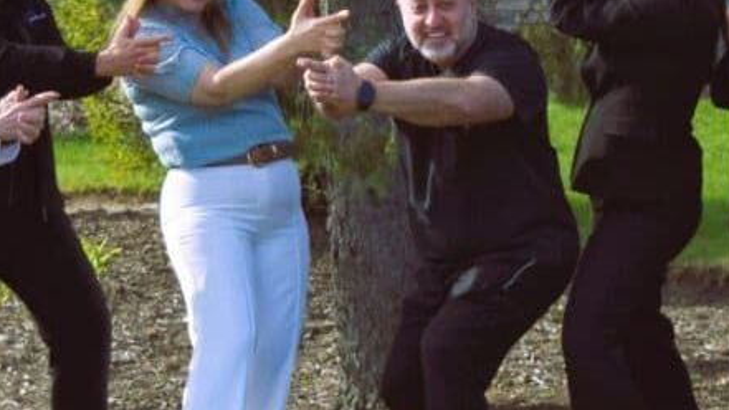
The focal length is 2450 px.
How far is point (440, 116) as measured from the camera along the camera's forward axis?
19.1 ft

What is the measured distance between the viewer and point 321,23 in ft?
19.0

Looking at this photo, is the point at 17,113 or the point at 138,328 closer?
the point at 17,113

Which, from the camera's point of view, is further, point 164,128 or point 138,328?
point 138,328

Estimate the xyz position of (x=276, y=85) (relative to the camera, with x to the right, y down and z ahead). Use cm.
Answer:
(-22, -30, 605)

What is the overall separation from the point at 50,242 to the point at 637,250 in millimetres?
1496

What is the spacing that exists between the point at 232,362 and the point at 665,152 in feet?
3.97

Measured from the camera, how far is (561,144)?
1679 centimetres

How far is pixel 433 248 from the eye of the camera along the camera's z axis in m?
6.11

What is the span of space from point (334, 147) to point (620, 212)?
5.12 ft

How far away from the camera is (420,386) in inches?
242

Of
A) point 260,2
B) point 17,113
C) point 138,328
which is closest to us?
point 17,113

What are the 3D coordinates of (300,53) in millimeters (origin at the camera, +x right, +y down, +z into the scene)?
(-153, -359, 5813)

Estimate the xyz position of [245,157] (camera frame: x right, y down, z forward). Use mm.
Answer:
(-297, -118, 6127)

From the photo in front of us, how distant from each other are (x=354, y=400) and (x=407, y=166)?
2.48 m

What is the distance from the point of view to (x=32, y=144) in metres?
6.22

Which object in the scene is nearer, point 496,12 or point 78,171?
point 496,12

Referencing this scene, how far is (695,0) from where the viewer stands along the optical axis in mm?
6128

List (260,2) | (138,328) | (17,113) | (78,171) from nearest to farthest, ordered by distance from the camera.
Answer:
(17,113)
(260,2)
(138,328)
(78,171)

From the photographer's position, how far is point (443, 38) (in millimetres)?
5994

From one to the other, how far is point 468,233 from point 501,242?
0.08 metres

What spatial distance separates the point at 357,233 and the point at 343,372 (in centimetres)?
52

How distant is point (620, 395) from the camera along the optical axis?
6.18m
